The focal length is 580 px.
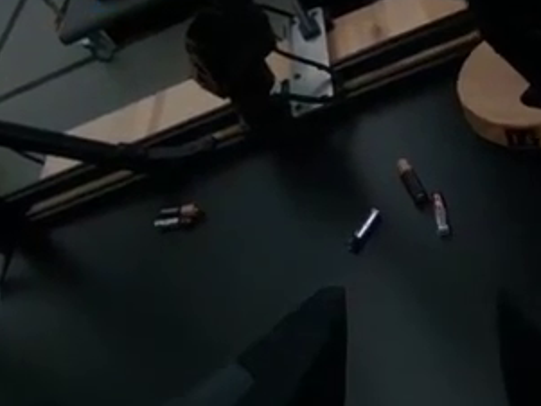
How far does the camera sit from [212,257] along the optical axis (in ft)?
1.986

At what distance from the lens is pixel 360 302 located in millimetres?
490

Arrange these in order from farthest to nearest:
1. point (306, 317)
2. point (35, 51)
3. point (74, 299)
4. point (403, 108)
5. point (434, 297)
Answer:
point (35, 51), point (74, 299), point (403, 108), point (434, 297), point (306, 317)

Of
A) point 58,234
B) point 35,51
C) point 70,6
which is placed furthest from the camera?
point 35,51

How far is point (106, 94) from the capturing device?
2.679 metres

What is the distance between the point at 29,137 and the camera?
2.185ft

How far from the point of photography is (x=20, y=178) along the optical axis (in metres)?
0.856

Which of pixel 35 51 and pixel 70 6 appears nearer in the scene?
pixel 70 6

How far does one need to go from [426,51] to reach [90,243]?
0.441 metres

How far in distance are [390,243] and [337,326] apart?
0.432m

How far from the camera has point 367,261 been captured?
20.17 inches

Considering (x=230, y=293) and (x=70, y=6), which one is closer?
(x=230, y=293)

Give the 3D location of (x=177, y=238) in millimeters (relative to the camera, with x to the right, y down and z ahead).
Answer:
(-96, 38, 650)

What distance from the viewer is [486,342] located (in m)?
0.417

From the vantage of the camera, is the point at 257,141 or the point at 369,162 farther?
the point at 257,141

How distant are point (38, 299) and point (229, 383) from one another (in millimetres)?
681

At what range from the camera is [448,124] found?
1.839 ft

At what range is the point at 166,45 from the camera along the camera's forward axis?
2.719 meters

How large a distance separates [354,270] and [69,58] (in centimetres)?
287.8

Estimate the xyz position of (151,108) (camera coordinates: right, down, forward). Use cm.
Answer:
(-15.7, -12.8, 83.3)

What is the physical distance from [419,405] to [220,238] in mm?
280

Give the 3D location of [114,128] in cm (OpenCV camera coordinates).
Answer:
(-21.0, -10.2, 84.8)

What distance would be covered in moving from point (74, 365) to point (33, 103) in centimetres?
260.3
